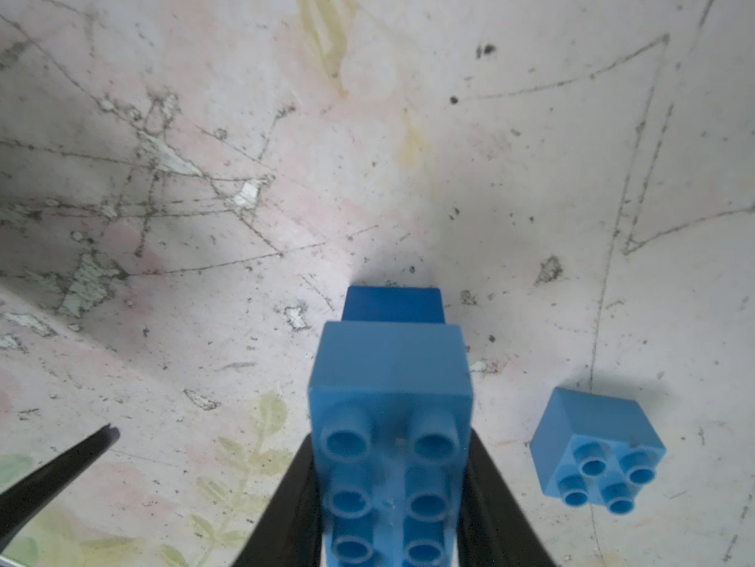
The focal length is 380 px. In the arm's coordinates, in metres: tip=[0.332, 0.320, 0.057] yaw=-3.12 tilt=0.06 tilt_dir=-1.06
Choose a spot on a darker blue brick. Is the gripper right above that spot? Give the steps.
Darker blue brick: pixel (392, 305)
Where the gripper would land: (386, 454)
Gap right in the image ≈ 0.000 m
Gap up in the image ≈ 0.018 m
Image right, in the arm's axes = (cos(yaw), sin(yaw)) = (cos(-3.12), sin(-3.12)) = (-1.000, -0.022)
Image up, in the arm's axes = (-sin(yaw), cos(yaw)) = (0.022, -1.000)
Move = gap right × image right + gap up × image up = 0.000 × (-1.000, -0.022) + 0.018 × (0.022, -1.000) = (0.000, -0.018) m
Target = tip + move = (0.332, 0.320) + (0.000, -0.018) = (0.332, 0.302) m
Length of the move = √(0.000² + (-0.018)²) = 0.018 m
Lined up (within 0.02 m)? 0.018 < 0.02, so yes
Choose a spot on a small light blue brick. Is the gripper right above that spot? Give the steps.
Small light blue brick: pixel (597, 444)
Where the gripper would land: (386, 454)
Gap right in the image ≈ 0.070 m
Gap up in the image ≈ -0.026 m (measured parallel to the ground, though from here the point appears above the landing spot)
Image right, in the arm's axes = (cos(yaw), sin(yaw)) = (cos(-3.12), sin(-3.12)) = (-1.000, -0.022)
Image up, in the arm's axes = (-sin(yaw), cos(yaw)) = (0.022, -1.000)
Move = gap right × image right + gap up × image up = 0.070 × (-1.000, -0.022) + (-0.026) × (0.022, -1.000) = (-0.071, 0.024) m
Target = tip + move = (0.332, 0.320) + (-0.071, 0.024) = (0.261, 0.344) m
Length of the move = √((-0.071)² + 0.024²) = 0.075 m
Lined up (within 0.02 m)? 0.075 ≥ 0.02, so no
